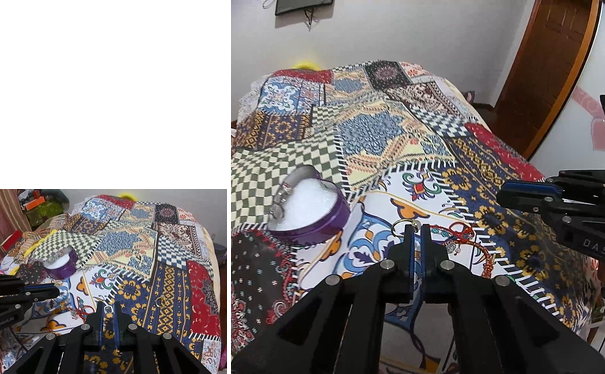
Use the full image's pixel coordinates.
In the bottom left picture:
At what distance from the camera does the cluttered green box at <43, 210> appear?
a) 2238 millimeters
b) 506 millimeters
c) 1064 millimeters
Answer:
c) 1064 millimeters
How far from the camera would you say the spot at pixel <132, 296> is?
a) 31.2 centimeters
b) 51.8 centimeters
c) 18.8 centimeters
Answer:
c) 18.8 centimeters
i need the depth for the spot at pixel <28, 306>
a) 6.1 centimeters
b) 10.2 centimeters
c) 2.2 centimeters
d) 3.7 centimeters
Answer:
b) 10.2 centimeters
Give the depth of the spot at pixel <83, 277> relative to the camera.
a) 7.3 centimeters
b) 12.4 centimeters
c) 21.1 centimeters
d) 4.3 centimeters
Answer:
c) 21.1 centimeters
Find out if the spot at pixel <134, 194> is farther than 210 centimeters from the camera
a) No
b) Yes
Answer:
a) No
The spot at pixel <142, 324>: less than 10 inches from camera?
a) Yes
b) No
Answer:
a) Yes
